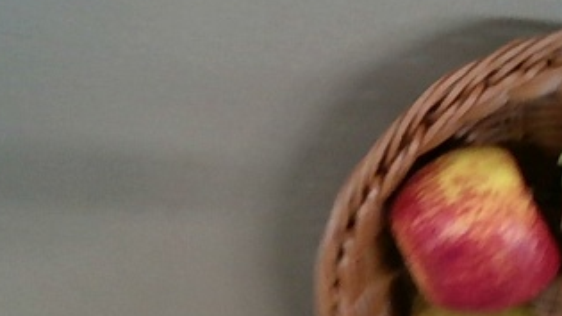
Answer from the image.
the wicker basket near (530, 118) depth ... 0.332 meters
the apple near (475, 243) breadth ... 0.059 meters
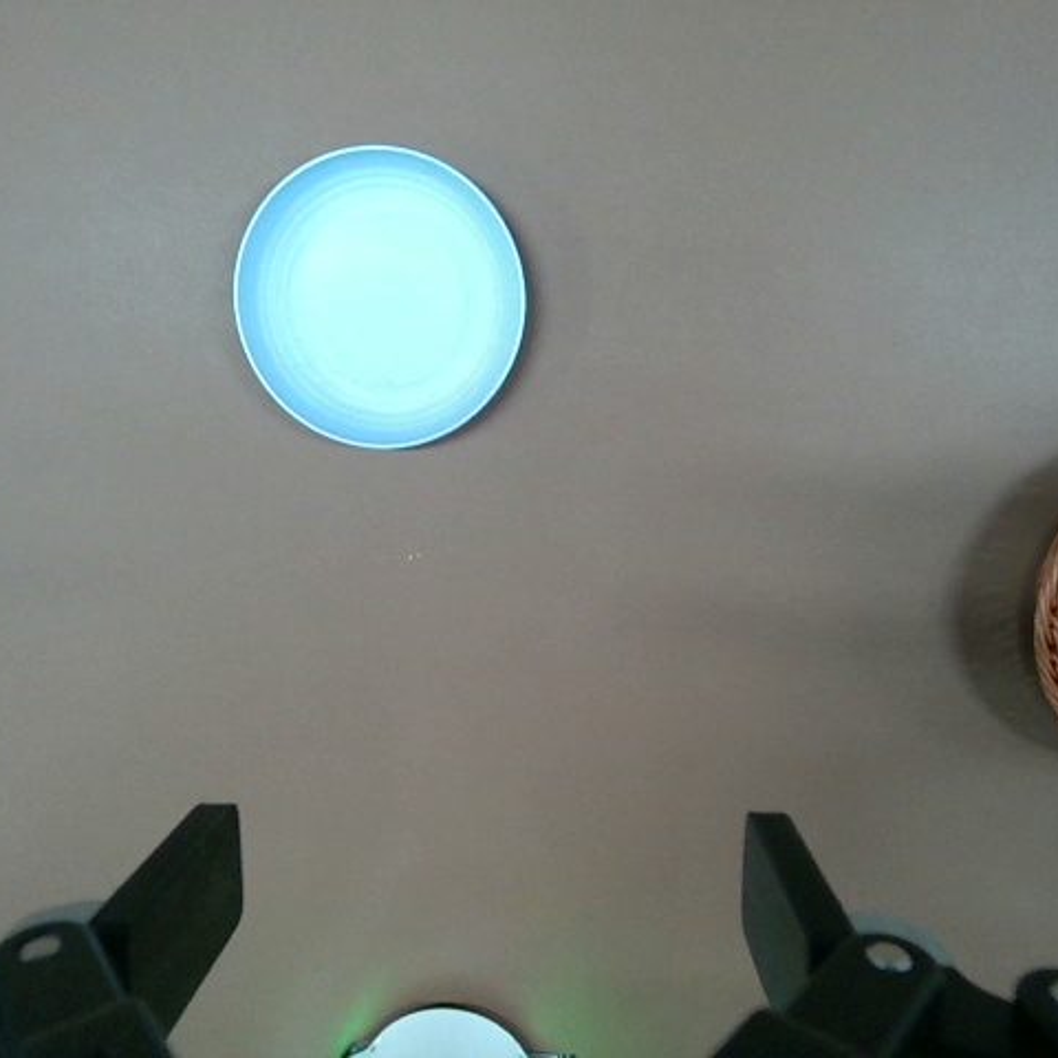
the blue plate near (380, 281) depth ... 0.592 meters
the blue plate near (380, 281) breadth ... 0.200 meters
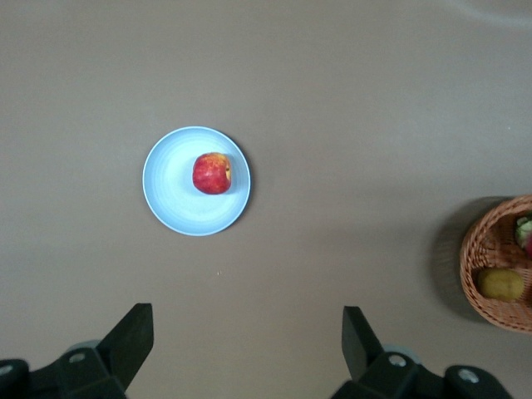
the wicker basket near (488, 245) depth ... 0.584 meters
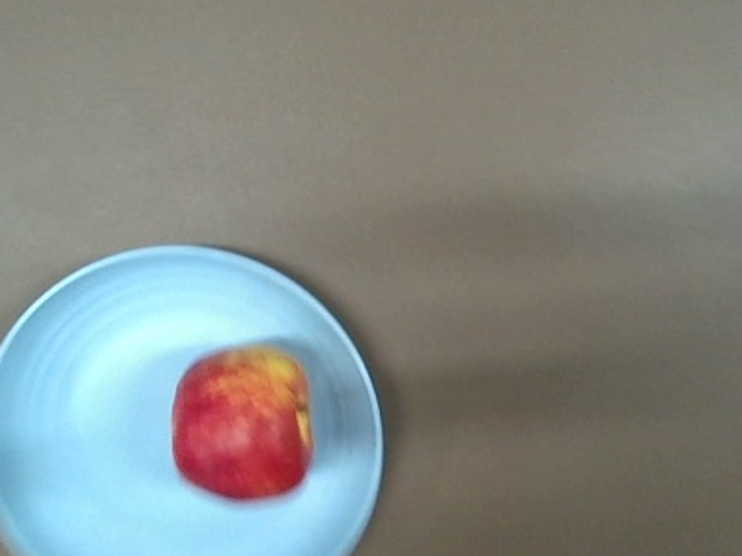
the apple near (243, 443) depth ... 0.333 meters
